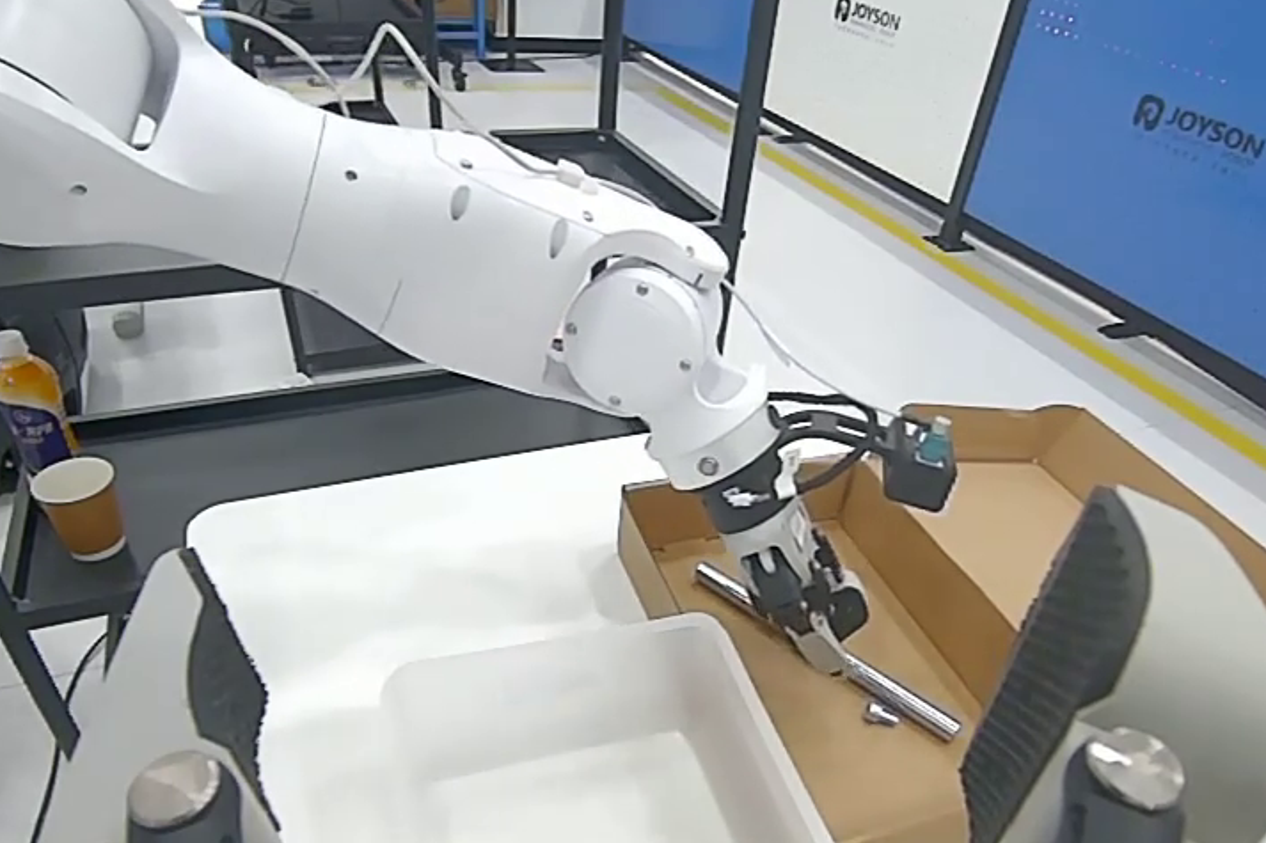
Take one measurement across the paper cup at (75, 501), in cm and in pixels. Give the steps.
Real span ≈ 9.7 cm
Edge pixels: (69, 458), (85, 560)
Apparent span = √((85 − 69)² + (560 − 458)²) = 103 px
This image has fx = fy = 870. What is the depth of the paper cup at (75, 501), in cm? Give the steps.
Distance from the camera = focal length × real span ÷ apparent span = 870 × 9.7 ÷ 103 = 81.9 cm
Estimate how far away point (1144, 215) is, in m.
2.07
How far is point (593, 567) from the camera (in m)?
0.65
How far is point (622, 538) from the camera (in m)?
0.65
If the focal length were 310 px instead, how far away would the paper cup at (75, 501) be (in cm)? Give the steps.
Distance from the camera = focal length × real span ÷ apparent span = 310 × 9.7 ÷ 103 = 29.2 cm
